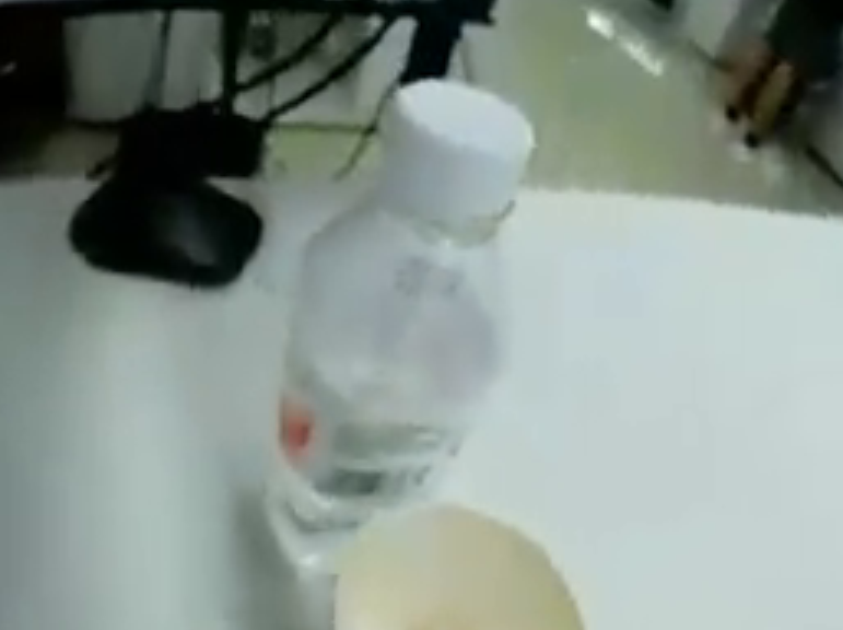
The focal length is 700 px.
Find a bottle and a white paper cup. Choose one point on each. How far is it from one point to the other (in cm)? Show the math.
Bottle: at (395, 339), depth ≈ 15.9 cm
White paper cup: at (437, 579), depth ≈ 16.9 cm
Gap in the image plane ≈ 6.2 cm
Depth gap = 16.9 − 15.9 = 1.0 cm
Distance = √(gap in the image plane² + depth gap²) = √(6.2² + 1.0²) = 6.3 cm
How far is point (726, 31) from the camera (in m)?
3.081
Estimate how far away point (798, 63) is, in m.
2.261
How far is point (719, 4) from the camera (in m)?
3.072
